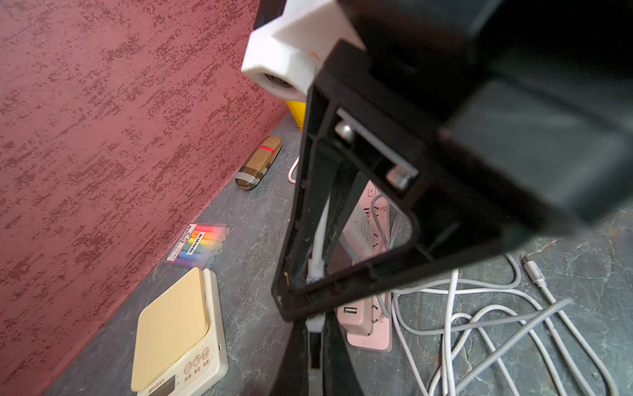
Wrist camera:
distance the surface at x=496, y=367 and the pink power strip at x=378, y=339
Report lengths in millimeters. 101 millimeters
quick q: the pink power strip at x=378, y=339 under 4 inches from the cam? No
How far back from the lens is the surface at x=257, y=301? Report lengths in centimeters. 34.4 centimeters
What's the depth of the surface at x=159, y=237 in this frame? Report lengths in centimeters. 54.2 centimeters
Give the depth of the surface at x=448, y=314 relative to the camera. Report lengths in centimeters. 22.8 centimeters
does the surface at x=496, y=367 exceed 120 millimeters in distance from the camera Yes
